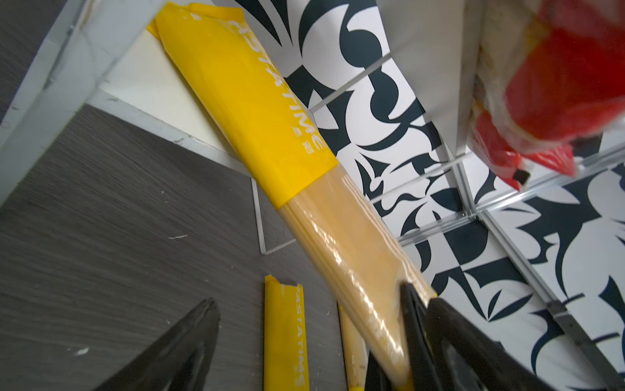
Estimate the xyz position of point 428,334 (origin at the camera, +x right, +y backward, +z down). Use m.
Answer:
(0.047, -0.095, 0.060)

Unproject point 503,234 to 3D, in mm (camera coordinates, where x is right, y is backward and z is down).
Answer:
(584, -699, 141)

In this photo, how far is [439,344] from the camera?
0.085 m

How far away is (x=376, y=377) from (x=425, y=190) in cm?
70.3

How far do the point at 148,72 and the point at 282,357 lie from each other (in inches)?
12.87

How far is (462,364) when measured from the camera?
0.254 ft

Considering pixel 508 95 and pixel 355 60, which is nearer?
pixel 508 95

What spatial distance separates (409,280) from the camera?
0.163 metres

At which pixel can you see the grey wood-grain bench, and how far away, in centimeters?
[101,220], 21.0 centimeters

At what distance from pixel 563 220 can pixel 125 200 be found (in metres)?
1.033

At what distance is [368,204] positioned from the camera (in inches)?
6.78

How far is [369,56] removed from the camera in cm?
49.7

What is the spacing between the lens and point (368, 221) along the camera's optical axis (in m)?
0.163

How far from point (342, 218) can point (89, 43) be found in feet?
0.472

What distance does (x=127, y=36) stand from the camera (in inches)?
3.27

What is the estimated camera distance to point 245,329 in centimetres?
29.0

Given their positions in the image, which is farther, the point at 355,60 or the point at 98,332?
the point at 355,60

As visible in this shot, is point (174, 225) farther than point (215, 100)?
Yes
